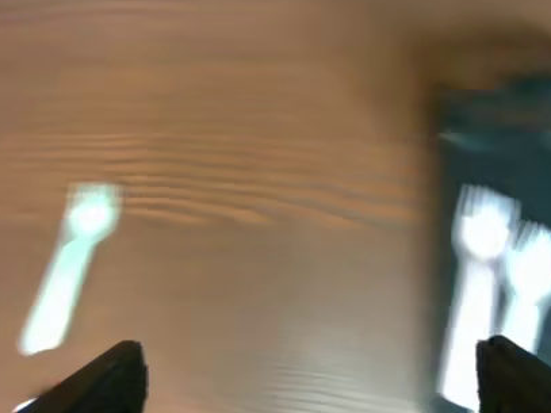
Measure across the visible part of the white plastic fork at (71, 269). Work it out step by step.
Physical size ~ 15.8 cm
Endpoints: (43, 349), (102, 185)
Apparent size = sqrt((102 - 43)**2 + (349 - 185)**2) = 174 px
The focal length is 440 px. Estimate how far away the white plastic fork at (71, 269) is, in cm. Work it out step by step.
Depth = focal length * physical size / apparent size = 440 * 15.8 / 174 = 40.0 cm
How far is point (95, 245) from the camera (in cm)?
39.5
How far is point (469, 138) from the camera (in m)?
0.350
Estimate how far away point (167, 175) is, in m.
0.390
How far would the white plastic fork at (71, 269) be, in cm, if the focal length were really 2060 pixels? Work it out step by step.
Depth = focal length * physical size / apparent size = 2060 * 15.8 / 174 = 187.1 cm
